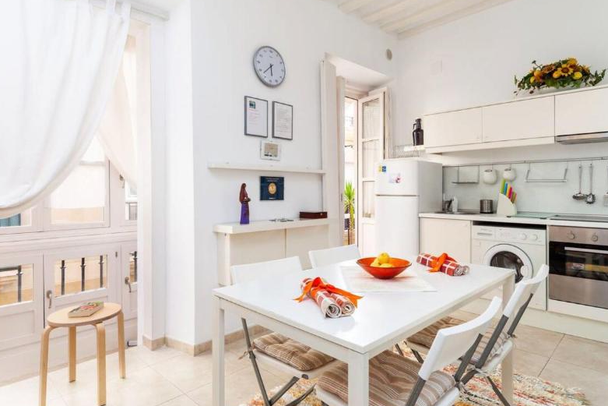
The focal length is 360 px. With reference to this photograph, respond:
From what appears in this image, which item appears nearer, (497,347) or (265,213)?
(497,347)

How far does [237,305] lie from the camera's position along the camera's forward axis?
143 cm

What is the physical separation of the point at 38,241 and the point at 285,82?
2.66 m

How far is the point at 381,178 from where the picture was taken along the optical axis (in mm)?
4117

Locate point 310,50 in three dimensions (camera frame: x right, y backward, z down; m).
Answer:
(0.05, -3.62, -1.52)

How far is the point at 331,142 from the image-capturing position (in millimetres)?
3807

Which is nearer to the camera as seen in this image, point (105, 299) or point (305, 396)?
point (305, 396)

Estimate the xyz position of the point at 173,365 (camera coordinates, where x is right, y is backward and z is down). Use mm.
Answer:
(-942, -2533, 1167)

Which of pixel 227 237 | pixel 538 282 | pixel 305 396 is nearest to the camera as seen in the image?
pixel 538 282

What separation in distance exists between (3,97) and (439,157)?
4.22 meters

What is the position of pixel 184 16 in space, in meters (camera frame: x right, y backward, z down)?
(-0.93, -2.75, -1.44)

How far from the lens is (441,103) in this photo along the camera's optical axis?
14.9 feet

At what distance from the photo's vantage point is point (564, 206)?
144 inches

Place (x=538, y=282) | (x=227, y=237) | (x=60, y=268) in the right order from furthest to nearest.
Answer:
(x=60, y=268), (x=227, y=237), (x=538, y=282)

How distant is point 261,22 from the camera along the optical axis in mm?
3186

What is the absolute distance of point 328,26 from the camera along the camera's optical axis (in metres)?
3.84

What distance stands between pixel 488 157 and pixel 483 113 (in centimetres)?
55

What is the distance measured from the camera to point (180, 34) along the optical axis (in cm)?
279

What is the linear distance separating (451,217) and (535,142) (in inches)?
39.2

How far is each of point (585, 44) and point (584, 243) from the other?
1.96m

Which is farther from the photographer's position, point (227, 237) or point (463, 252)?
point (463, 252)

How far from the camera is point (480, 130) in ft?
12.5

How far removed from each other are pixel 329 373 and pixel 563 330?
2776 millimetres
